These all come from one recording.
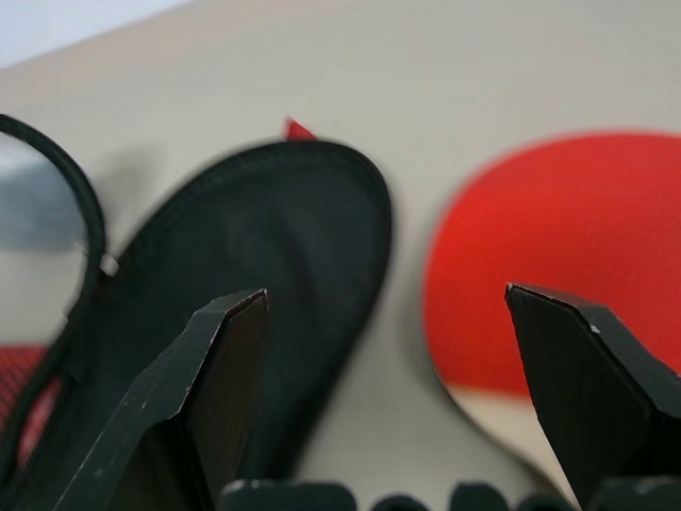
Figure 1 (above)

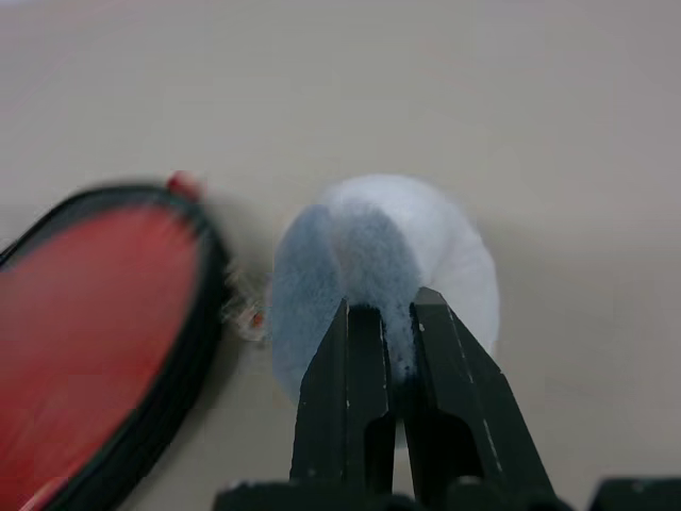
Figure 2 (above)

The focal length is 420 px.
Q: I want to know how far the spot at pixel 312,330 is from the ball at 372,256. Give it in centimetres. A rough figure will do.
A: 3 centimetres.
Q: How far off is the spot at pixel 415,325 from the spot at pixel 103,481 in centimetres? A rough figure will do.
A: 14 centimetres.
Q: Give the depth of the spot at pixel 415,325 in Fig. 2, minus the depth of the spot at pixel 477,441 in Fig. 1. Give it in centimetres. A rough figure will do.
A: -7 centimetres.
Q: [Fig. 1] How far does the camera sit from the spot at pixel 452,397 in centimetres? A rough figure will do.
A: 16 centimetres.
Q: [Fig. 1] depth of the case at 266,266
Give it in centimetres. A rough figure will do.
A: 22 centimetres.
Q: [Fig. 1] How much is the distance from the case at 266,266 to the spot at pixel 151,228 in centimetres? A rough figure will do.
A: 9 centimetres.
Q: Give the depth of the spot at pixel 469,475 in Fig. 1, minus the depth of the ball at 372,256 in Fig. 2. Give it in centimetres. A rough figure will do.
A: 6 centimetres.
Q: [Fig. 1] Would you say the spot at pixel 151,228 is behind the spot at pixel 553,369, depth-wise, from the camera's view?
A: Yes.
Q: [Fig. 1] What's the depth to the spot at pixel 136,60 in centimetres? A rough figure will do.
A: 43 centimetres.
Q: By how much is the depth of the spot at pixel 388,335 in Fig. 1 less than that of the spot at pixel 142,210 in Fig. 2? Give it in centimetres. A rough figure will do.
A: 5 centimetres.
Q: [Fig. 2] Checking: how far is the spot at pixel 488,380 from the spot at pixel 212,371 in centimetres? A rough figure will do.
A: 14 centimetres.
